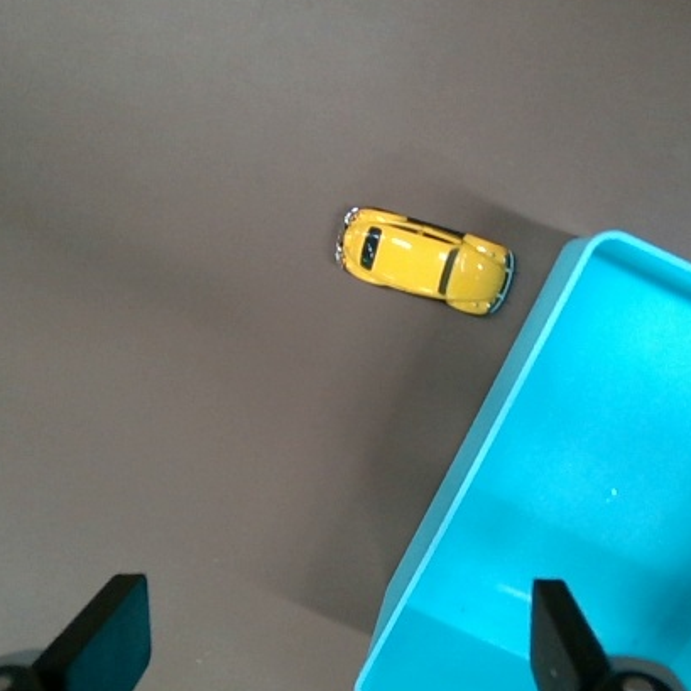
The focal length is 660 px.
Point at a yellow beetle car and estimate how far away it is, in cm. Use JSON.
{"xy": [391, 250], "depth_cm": 40.1}
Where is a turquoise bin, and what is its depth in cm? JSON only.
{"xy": [683, 450], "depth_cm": 44.5}
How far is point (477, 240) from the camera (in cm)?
40.6
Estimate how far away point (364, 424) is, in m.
0.46
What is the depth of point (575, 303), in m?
0.43
